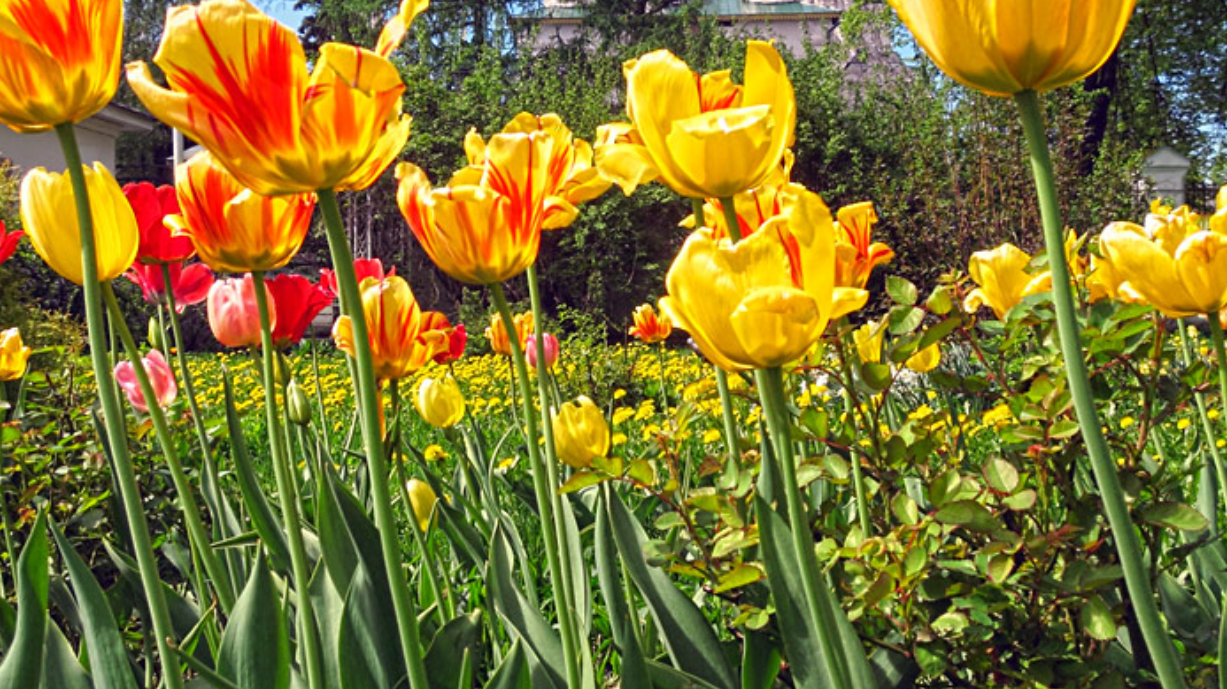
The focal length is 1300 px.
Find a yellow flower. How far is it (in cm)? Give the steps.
Location: (282, 96)
Edges: (130, 66), (408, 126)
Apparent size = √((408 − 130)² + (126 − 66)²) = 284 px
True size ≈ 9.6 cm
Distance = focal length × true size / apparent size = 1300 × 9.6 / 284 = 43.9 cm
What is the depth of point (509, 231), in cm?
48.4
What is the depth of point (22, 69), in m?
0.453
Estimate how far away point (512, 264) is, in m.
0.486
